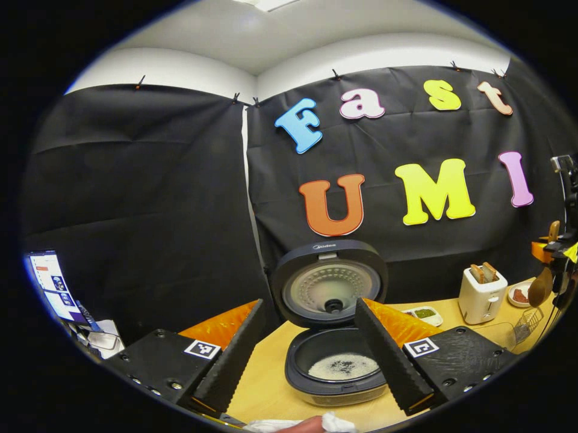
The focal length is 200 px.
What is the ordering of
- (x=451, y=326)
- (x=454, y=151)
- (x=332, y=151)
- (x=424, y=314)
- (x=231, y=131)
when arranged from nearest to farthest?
(x=451, y=326)
(x=424, y=314)
(x=454, y=151)
(x=332, y=151)
(x=231, y=131)

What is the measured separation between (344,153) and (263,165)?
1.495ft

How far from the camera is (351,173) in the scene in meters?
0.813

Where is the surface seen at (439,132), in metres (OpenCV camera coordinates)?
(0.645, -0.431, 0.576)

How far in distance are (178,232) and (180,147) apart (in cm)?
45.9

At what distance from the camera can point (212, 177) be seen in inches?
35.53

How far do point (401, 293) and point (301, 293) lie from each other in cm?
55.7

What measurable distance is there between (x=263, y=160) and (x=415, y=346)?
1.095 metres

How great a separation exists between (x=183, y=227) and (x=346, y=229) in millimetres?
725

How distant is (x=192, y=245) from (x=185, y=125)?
686mm

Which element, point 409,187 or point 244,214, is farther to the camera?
point 244,214

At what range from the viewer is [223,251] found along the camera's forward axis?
2.903 ft

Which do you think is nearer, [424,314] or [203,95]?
[424,314]

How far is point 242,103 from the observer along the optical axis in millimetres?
1066

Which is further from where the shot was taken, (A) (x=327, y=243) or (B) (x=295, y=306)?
(B) (x=295, y=306)

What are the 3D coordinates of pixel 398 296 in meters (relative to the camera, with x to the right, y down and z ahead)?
(0.448, 0.388, 0.644)

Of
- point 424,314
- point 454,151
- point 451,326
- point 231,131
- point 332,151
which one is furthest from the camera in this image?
point 231,131

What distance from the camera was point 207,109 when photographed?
886mm

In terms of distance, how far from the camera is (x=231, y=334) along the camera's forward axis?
91 mm

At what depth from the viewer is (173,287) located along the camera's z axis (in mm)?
670

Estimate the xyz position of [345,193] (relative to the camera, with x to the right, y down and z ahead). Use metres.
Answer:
(0.251, -0.116, 0.829)

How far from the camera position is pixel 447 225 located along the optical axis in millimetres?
566

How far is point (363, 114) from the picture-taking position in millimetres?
761
